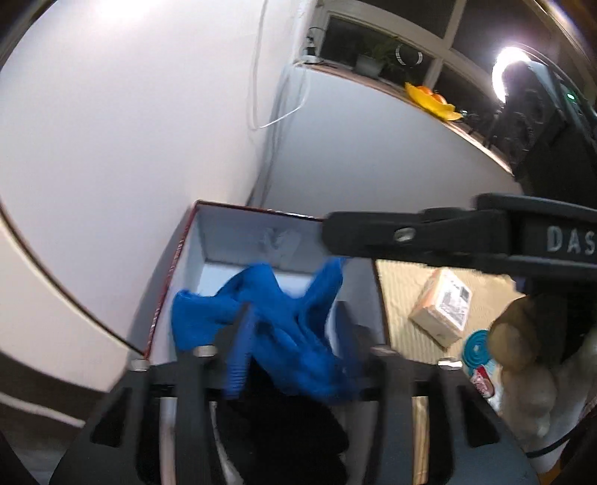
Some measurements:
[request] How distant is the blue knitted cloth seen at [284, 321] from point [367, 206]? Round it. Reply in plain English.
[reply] It comes to 67 cm.
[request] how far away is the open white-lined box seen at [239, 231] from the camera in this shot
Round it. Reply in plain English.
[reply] 25 cm, roughly.
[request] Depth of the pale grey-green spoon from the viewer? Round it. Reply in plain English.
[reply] This photo doesn't show any pale grey-green spoon.
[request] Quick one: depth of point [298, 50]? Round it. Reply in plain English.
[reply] 49 cm.
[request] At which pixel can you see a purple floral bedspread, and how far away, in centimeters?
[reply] I can't find the purple floral bedspread in this picture.
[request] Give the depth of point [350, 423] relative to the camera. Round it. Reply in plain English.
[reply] Somewhere near 18 cm.
